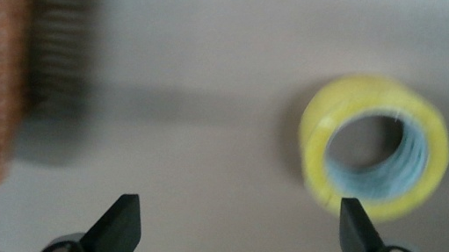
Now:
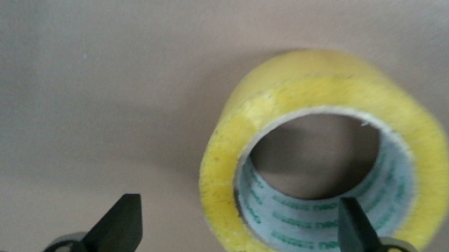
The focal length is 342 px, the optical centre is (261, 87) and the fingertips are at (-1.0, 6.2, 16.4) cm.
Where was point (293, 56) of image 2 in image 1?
[345, 80]
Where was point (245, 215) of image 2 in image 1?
[330, 185]
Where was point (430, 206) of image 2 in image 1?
[436, 165]
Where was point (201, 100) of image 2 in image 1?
[290, 116]
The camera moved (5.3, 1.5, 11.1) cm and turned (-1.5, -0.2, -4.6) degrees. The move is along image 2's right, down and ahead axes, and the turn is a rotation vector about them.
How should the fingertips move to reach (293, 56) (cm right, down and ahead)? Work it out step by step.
Same point in image 1: (345, 80)
Lens distortion: small
Corrected for the turn = (345, 80) rotated by (1.5, 0.2, 4.6) degrees = (347, 78)
Disparity in x = 347 − 293 = 54 px
Pixels from centre = 347 − 261 = 86 px
Depth = (focal length × move right − pixels from centre × move ahead) / disparity = (342 × 5.3 − 86 × 11.1) / 54 = (1812.6 − 954.6) / 54 = 858 / 54 = 15.9 cm
Right of the camera = (x − centre x) × depth / focal length = (293 − 261) × 15.9 / 342 = 1.5 cm
Down from the camera = (y − centre y) × depth / focal length = (56 − 87) × 15.9 / 342 = -1.4 cm
Offset = (right, down, depth) − fingertips = (1.5, -1.4, 15.9) − (-1.0, 6.2, 16.4) = (2.5, -7.6, -0.5) cm
Between the fingers? no
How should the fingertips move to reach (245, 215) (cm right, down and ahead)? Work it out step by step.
Same point in image 1: (330, 185)
Lens distortion: small
Corrected for the turn = (330, 185) rotated by (1.5, 0.2, 4.6) degrees = (323, 181)
Disparity in x = 323 − 245 = 78 px
Pixels from centre = 323 − 261 = 62 px
Depth = (focal length × move right − pixels from centre × move ahead) / disparity = (342 × 5.3 − 62 × 11.1) / 78 = (1812.6 − 688.2) / 78 = 1124.4 / 78 = 14.4 cm
Right of the camera = (x − centre x) × depth / focal length = (245 − 261) × 14.4 / 342 = -0.7 cm
Down from the camera = (y − centre y) × depth / focal length = (215 − 87) × 14.4 / 342 = 5.4 cm
Offset = (right, down, depth) − fingertips = (-0.7, 5.4, 14.4) − (-1.0, 6.2, 16.4) = (0.3, -0.8, -2.0) cm
Between the fingers? yes
